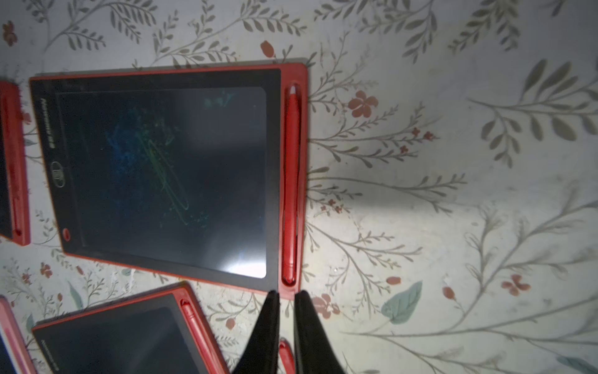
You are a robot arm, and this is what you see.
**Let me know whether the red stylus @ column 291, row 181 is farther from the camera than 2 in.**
yes

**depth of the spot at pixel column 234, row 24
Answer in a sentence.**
It's roughly 4.9 in from the lens.

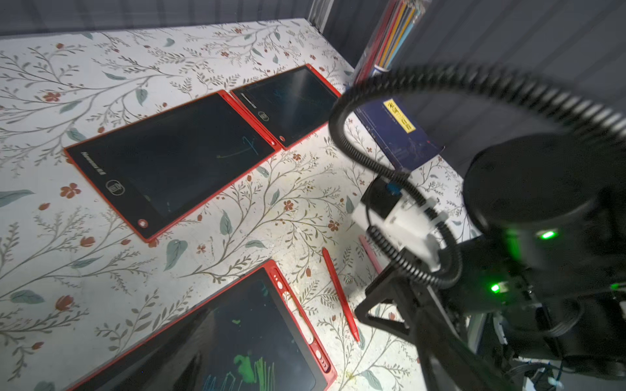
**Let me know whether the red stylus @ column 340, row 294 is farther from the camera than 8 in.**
yes

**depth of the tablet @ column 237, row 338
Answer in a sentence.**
It's roughly 8.9 in from the lens.

